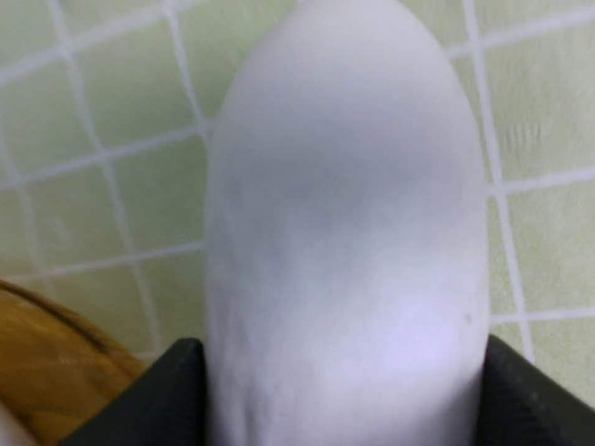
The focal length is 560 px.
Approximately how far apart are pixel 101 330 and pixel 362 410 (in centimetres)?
16.0

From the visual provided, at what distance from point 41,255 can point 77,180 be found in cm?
3.6

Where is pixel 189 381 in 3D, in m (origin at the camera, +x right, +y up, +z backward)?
(-0.020, -0.029, -0.102)

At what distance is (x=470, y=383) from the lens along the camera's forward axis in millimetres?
89

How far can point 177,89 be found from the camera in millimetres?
177

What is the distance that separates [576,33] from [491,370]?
0.086 m

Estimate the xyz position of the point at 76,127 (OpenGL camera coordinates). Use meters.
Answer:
(-0.075, 0.032, -0.195)

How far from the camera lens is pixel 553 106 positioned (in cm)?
14.1

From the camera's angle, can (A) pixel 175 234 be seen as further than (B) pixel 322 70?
Yes

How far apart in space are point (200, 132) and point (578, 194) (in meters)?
0.111

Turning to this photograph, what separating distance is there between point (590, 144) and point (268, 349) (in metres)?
0.106

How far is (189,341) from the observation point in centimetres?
11.5

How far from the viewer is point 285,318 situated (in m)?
0.077

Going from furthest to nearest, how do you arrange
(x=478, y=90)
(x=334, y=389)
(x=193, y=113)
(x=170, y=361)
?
(x=193, y=113) → (x=478, y=90) → (x=170, y=361) → (x=334, y=389)

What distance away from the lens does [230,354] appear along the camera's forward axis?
0.084 metres

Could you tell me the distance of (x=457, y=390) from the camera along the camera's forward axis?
81 mm

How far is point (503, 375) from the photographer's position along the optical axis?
0.094 meters

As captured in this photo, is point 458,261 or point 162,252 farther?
point 162,252

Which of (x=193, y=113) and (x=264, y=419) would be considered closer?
(x=264, y=419)

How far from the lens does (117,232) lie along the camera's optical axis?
0.202 m

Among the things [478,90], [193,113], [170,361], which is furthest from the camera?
[193,113]

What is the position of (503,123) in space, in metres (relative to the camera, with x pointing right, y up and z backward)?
(0.054, 0.026, -0.146)
